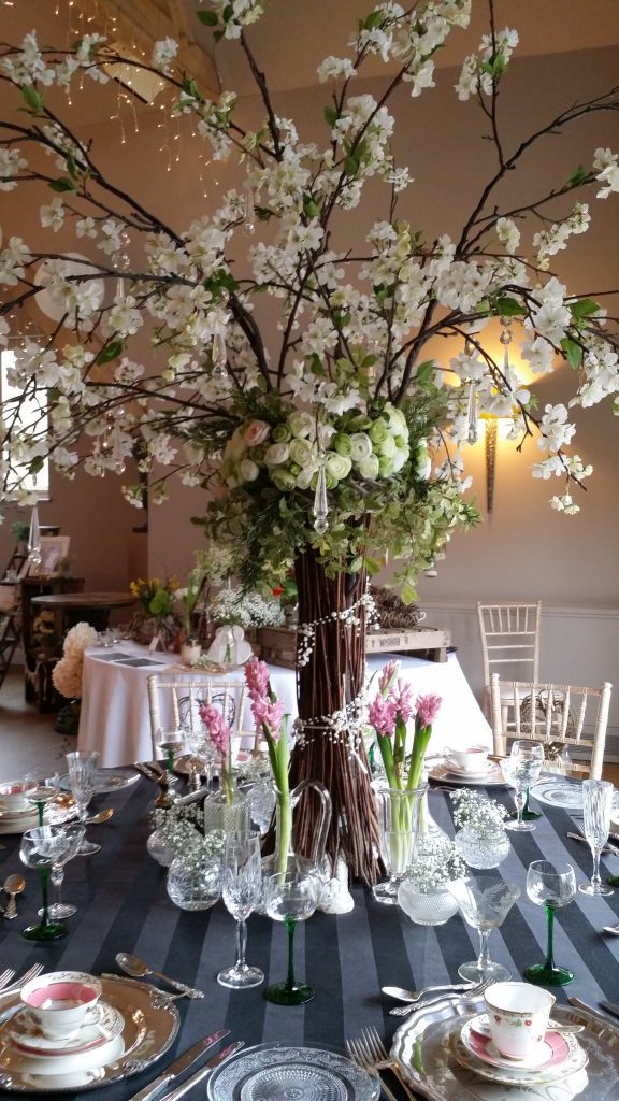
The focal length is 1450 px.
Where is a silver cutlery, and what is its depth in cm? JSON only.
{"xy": [437, 999], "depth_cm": 160.4}
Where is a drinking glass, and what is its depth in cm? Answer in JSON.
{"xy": [241, 901], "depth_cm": 168.5}
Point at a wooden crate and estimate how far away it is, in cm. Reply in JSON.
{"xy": [376, 643], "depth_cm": 355.6}
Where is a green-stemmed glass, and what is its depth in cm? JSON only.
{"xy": [291, 911], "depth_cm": 167.0}
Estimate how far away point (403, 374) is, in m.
1.866
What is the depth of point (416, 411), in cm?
186.0
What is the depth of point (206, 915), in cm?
183.8
